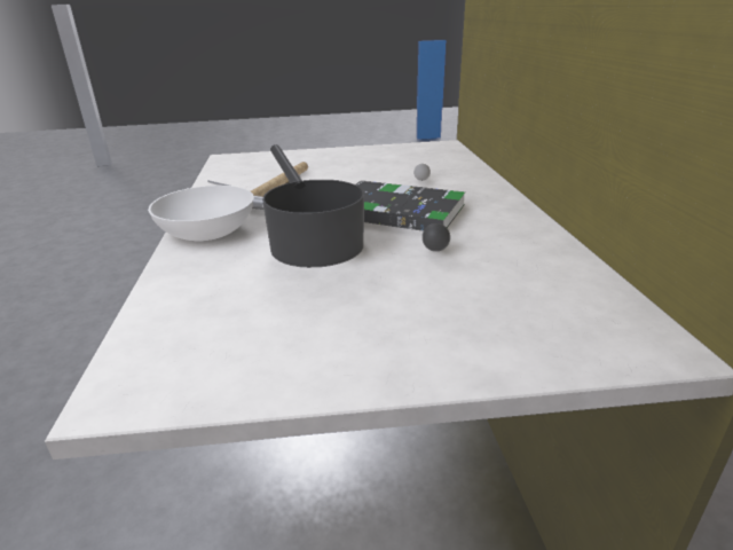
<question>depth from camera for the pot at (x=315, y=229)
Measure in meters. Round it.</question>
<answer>0.77m</answer>
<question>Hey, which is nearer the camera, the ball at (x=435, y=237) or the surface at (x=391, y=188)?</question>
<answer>the ball at (x=435, y=237)</answer>
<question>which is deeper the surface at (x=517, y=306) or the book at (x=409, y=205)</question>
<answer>the book at (x=409, y=205)</answer>
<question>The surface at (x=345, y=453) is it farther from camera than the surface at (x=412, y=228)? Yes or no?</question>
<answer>yes</answer>
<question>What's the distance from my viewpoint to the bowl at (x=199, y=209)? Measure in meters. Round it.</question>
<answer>0.99m</answer>
